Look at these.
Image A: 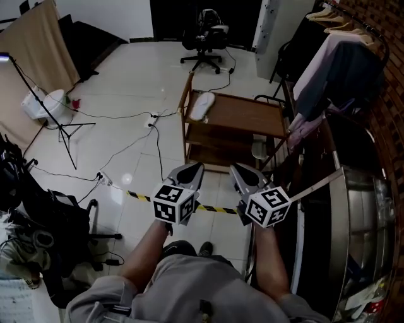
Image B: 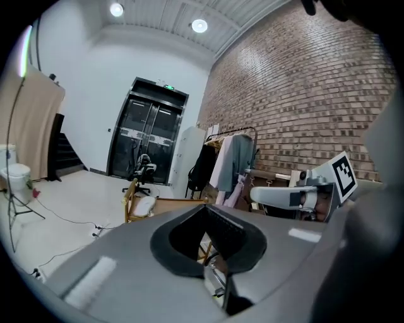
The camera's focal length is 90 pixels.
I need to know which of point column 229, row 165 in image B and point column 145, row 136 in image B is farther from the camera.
The farther one is point column 145, row 136 in image B.
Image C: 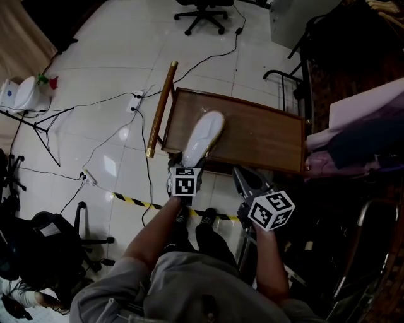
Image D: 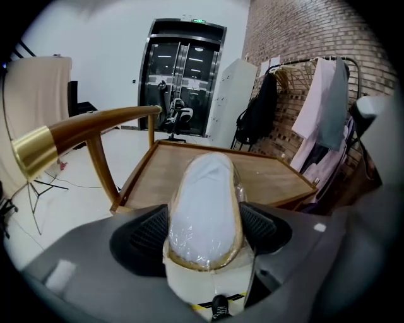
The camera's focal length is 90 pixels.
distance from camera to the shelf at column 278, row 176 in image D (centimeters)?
The camera is 31 cm from the shelf at column 278, row 176 in image D.
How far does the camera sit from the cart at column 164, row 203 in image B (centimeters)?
Looks like 69 cm.
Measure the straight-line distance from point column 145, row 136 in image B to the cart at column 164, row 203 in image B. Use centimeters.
About 268 cm apart.
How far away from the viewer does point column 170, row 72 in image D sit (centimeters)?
Close to 186 cm.
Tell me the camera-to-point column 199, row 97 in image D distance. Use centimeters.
Point column 199, row 97 in image D sits about 228 cm away.
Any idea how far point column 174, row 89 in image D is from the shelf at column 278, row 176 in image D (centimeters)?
approx 279 cm
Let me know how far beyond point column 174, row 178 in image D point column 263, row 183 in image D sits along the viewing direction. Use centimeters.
Something like 4 cm.
